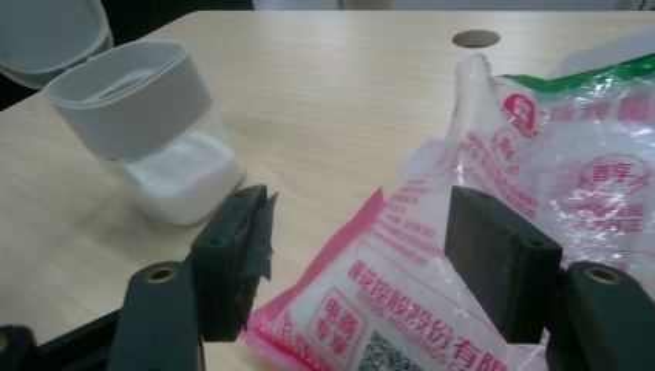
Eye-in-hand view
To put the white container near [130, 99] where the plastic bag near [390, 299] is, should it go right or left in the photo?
right
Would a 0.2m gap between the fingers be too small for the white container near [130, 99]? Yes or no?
no
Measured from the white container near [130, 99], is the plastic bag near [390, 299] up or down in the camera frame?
down
